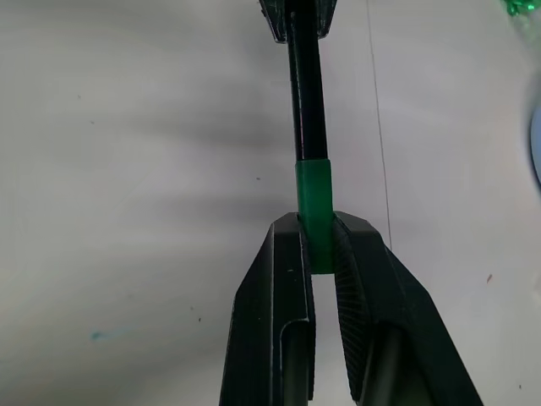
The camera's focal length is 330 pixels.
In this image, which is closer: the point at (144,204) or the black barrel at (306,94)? the black barrel at (306,94)
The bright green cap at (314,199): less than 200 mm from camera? yep
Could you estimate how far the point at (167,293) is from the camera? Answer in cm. 18 cm
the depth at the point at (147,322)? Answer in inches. 7 in
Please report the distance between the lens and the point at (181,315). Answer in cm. 18 cm
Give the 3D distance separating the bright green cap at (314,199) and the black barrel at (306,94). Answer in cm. 3 cm
